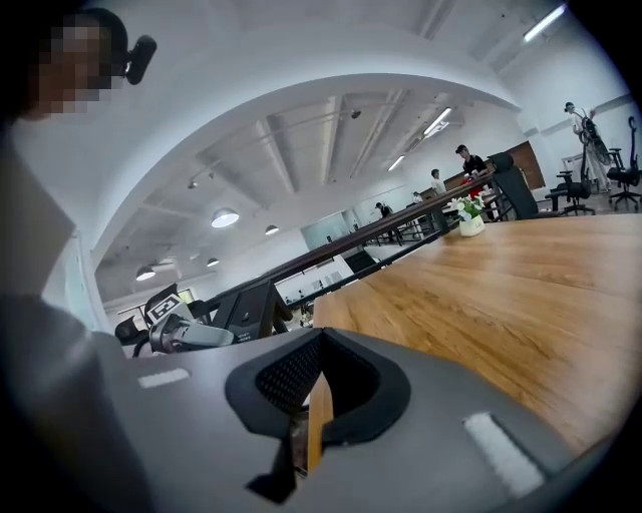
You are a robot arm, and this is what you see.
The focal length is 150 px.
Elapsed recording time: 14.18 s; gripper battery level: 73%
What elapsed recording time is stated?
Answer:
14.18 s
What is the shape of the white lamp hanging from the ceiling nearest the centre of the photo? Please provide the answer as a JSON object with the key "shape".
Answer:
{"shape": "dome"}
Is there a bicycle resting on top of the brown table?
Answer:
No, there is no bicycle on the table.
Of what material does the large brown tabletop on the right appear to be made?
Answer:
Wood
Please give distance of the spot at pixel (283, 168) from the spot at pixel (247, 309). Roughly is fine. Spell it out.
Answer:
four hundred sixty-seven centimetres
